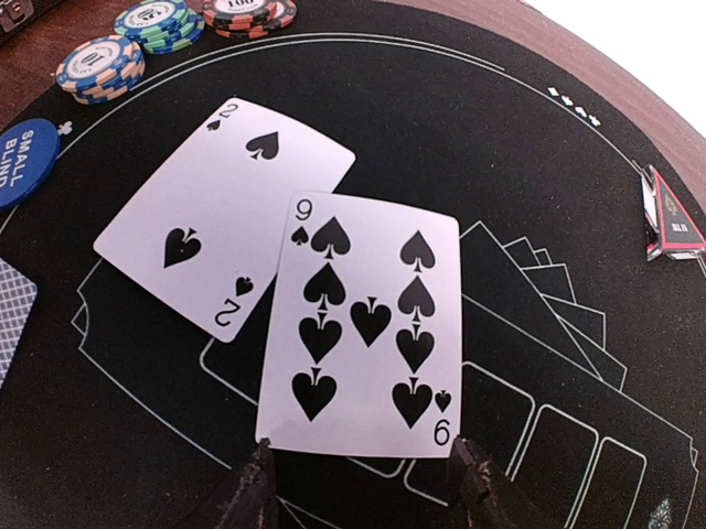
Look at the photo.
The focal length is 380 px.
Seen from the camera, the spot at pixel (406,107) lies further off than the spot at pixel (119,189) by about 0.04 m.
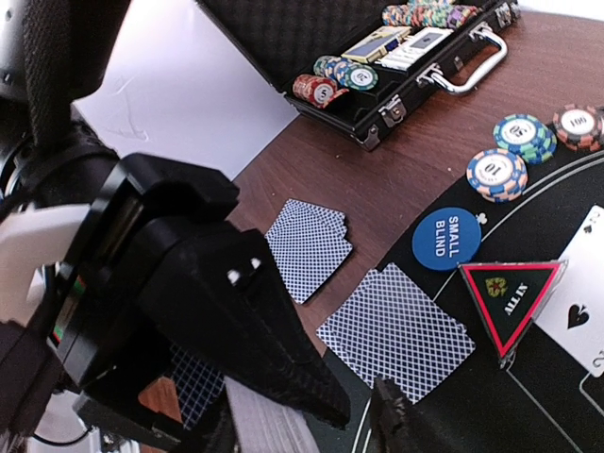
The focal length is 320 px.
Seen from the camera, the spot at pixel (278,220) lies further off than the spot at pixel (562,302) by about 0.20 m.
